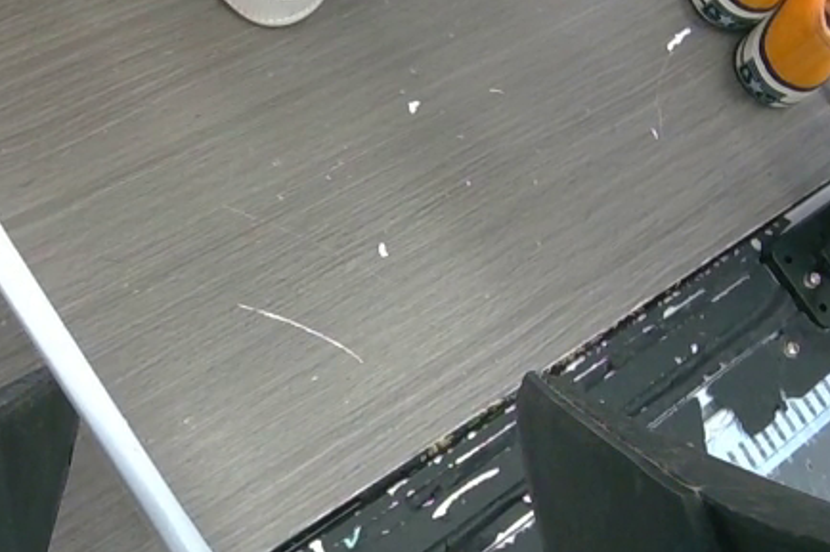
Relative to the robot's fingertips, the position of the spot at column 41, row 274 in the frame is higher.
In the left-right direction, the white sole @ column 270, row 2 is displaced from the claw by 0.9 inches left.
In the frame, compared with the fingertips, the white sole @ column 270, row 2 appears higher.
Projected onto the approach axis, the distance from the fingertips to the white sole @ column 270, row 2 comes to 14.1 inches.
